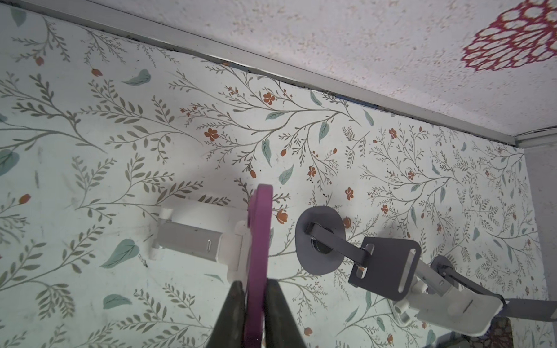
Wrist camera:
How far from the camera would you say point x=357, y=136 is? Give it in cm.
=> 34.3
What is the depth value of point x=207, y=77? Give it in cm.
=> 24.2
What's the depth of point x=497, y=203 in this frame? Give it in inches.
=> 20.2
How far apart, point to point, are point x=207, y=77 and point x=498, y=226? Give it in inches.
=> 25.5
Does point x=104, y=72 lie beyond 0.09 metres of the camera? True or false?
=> true
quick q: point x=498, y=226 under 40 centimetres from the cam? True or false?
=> false
